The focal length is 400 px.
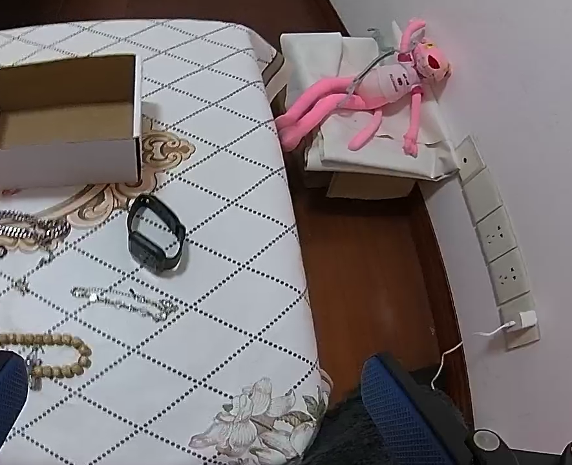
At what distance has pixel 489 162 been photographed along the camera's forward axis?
0.72 meters

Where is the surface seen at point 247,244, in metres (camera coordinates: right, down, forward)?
(-0.035, 0.011, 0.367)

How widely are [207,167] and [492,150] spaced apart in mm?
595

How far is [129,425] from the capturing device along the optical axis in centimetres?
26.8

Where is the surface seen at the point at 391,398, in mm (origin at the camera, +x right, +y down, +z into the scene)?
(29, 42, 96)

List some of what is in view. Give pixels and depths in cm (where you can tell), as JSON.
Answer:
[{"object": "black band", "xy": [156, 235]}, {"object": "patterned table", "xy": [231, 254], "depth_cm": 35.8}, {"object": "silver chain", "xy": [127, 302]}, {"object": "wooden bead bracelet", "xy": [40, 351]}, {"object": "chunky silver bracelet", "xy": [24, 225]}, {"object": "pink plush toy", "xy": [386, 92], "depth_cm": 83.3}]

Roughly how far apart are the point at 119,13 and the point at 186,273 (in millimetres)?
1159

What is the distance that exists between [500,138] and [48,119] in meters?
0.75

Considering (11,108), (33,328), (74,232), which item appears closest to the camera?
(33,328)

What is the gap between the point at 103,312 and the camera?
30.1cm

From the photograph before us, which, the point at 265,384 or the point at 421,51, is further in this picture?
the point at 421,51

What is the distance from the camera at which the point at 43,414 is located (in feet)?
0.81

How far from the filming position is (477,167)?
750mm

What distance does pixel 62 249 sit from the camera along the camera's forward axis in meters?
0.31

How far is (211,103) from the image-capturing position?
1.420ft

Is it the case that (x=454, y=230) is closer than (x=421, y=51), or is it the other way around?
(x=421, y=51)

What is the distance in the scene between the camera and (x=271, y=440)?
0.972ft

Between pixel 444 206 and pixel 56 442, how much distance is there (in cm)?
85.1
